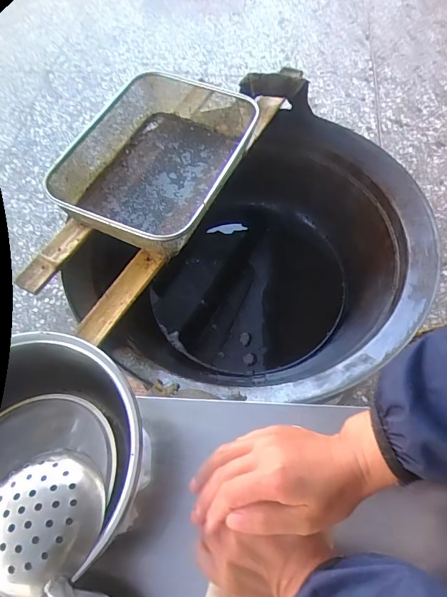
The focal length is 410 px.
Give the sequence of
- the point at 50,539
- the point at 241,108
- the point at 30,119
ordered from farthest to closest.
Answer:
the point at 30,119 → the point at 241,108 → the point at 50,539

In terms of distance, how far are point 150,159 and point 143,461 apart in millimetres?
552

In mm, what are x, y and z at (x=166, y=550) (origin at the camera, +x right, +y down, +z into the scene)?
(-66, 292, 477)

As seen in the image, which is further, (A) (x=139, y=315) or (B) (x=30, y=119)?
(B) (x=30, y=119)

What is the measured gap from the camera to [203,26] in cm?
224.9

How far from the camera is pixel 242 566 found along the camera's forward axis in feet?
1.009

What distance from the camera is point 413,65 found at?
191.6 centimetres

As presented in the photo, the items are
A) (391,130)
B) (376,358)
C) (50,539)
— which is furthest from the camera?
(391,130)

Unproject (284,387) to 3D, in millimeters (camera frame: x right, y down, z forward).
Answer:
(83, 123, 564)

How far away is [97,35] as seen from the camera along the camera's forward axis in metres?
2.389

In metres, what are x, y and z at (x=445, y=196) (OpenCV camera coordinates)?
(0.841, -0.384, 1.555)

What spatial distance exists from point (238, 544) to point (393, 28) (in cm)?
246.1

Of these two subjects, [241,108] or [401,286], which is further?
[241,108]

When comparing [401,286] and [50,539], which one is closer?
[50,539]

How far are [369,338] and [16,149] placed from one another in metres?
1.886

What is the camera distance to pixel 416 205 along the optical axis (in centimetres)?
70.3

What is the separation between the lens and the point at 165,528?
48.9cm

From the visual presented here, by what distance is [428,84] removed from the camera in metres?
1.867

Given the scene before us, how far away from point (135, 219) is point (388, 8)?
2216 mm

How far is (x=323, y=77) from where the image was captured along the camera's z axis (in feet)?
6.333

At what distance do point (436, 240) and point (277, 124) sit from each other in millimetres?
398

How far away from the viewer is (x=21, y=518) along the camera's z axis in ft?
0.973

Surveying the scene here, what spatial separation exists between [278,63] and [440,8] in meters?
0.909
